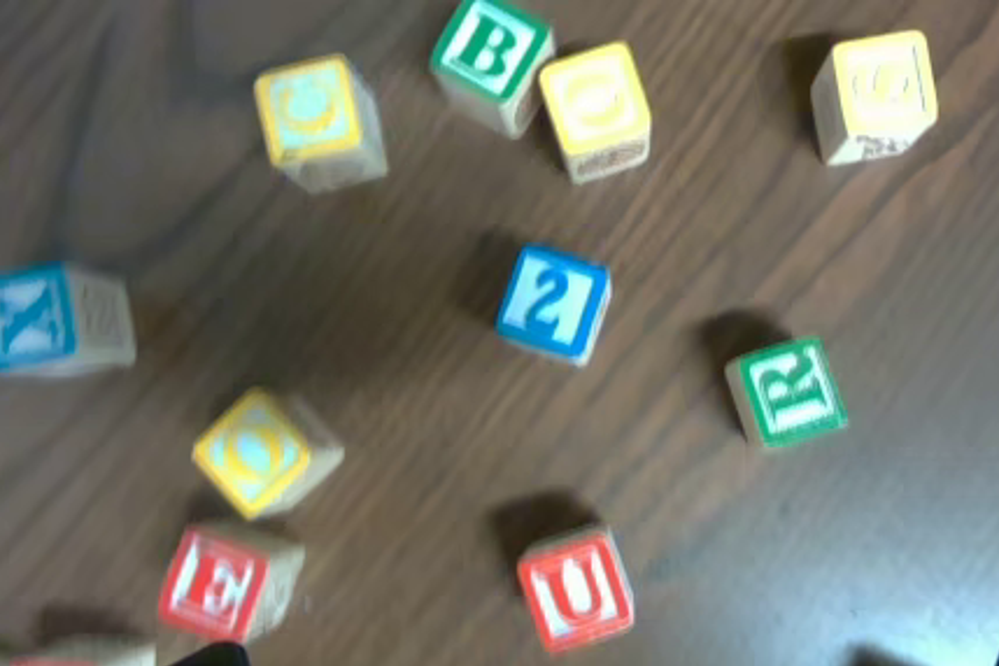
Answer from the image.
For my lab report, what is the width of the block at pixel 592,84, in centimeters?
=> Somewhere near 3.0 cm.
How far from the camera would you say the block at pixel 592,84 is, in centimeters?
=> It's roughly 24.0 cm from the lens.
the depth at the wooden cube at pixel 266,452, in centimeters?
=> Estimated at 23.9 cm.
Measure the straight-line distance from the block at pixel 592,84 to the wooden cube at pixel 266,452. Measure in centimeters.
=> Somewhere around 15.6 cm.
